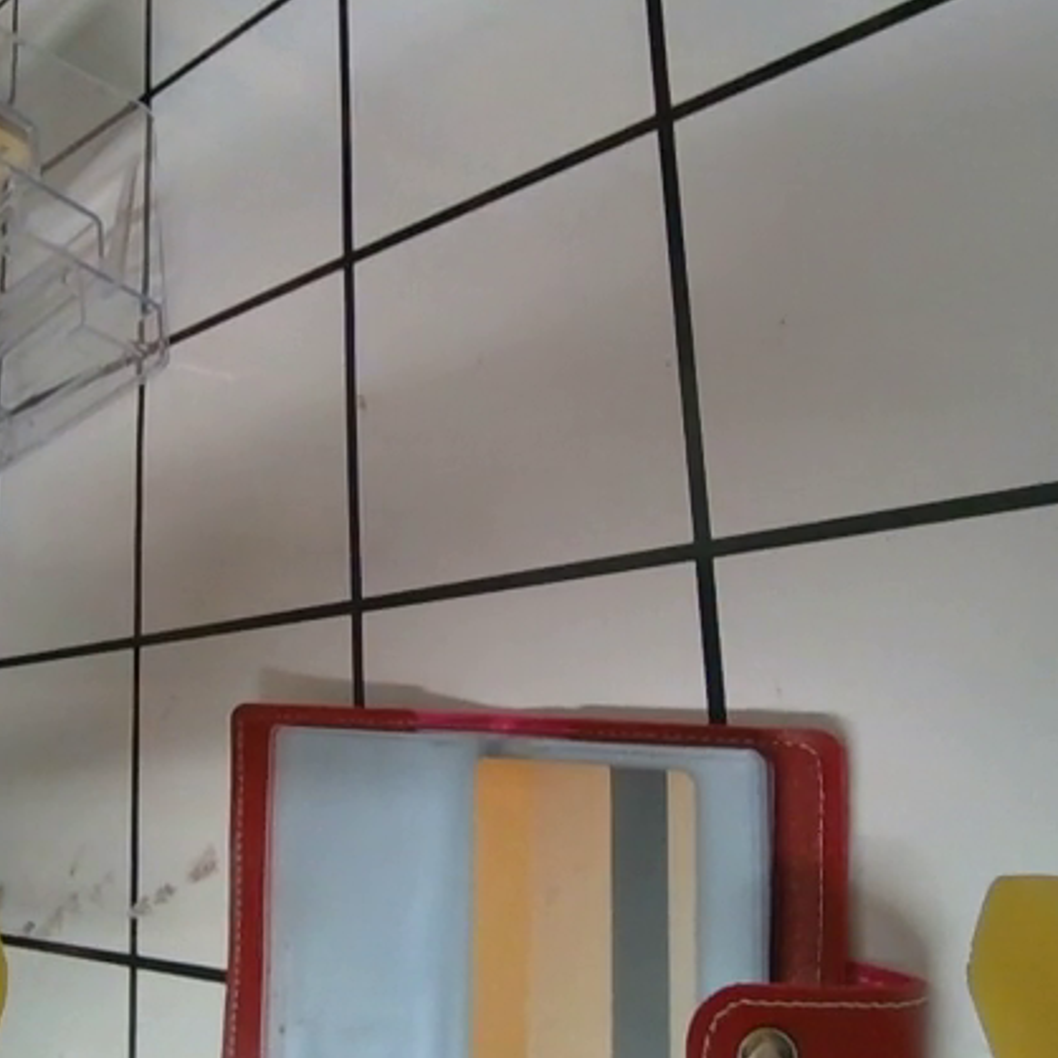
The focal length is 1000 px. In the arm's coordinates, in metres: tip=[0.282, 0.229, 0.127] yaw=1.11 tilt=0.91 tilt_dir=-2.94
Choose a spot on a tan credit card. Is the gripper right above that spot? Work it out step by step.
Tan credit card: pixel (560, 960)
Where the gripper would land: (877, 853)
Error right in the picture ~ -0.064 m
Error up in the picture ~ -0.023 m
Picture right, in the arm's axes = (cos(yaw), sin(yaw)) = (cos(1.11), sin(1.11)) = (0.445, 0.896)
Picture up, in the arm's axes = (-sin(yaw), cos(yaw)) = (-0.896, 0.445)
Move = error right * picture right + error up * picture up = -0.064 * (0.445, 0.896) + (-0.023) * (-0.896, 0.445) = (-0.008, -0.068) m
Goal = tip + move = (0.282, 0.229) + (-0.008, -0.068) = (0.274, 0.161) m
Distance to move = sqrt((-0.008)**2 + (-0.068)**2) = 0.068 m
Lined up (within 0.02 m)? 0.068 >= 0.02, so no
